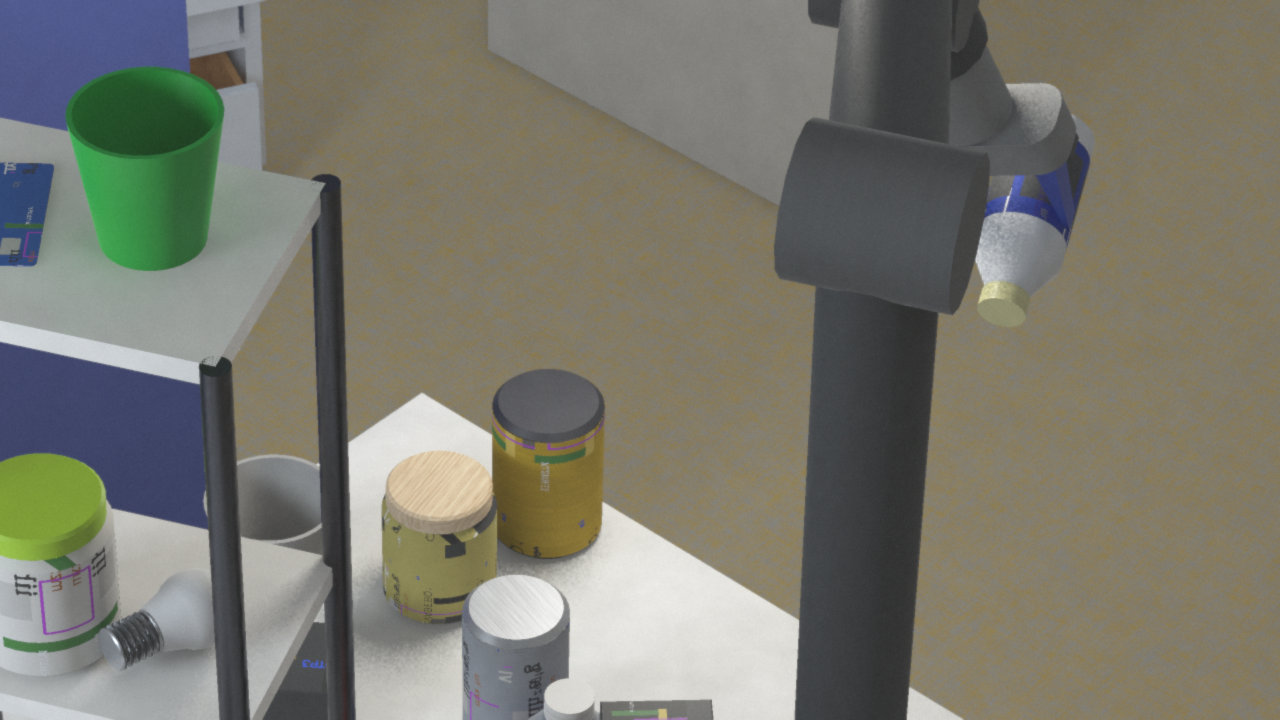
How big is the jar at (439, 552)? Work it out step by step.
Actual span ≈ 11.2 cm
Edges: (439, 451), (439, 623)
Apparent span = 623 - 451 = 172 px
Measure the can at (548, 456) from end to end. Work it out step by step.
Actual span ≈ 12.6 cm
Edges: (548, 369), (548, 558)
Apparent span = 558 - 369 = 189 px
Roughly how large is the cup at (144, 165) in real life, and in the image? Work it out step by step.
Actual span ≈ 10.2 cm
Edges: (144, 67), (144, 270)
Apparent span = 270 - 67 = 203 px
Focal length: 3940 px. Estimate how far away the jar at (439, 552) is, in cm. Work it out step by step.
Depth = focal length × actual span / apparent span = 3940 × 11.2 / 172 = 256.6 cm
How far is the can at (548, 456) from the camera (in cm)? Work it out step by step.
Depth = focal length × actual span / apparent span = 3940 × 12.6 / 189 = 262.7 cm
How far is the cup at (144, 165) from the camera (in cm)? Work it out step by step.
Depth = focal length × actual span / apparent span = 3940 × 10.2 / 203 = 198.0 cm
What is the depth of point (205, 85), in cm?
197.5
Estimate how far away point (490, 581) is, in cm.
242.9
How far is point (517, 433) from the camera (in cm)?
256.1
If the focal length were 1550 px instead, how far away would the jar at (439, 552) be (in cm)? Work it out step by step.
Depth = focal length × actual span / apparent span = 1550 × 11.2 / 172 = 100.9 cm
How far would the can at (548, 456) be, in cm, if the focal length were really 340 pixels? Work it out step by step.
Depth = focal length × actual span / apparent span = 340 × 12.6 / 189 = 22.7 cm
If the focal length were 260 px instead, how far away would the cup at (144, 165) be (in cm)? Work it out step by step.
Depth = focal length × actual span / apparent span = 260 × 10.2 / 203 = 13.1 cm
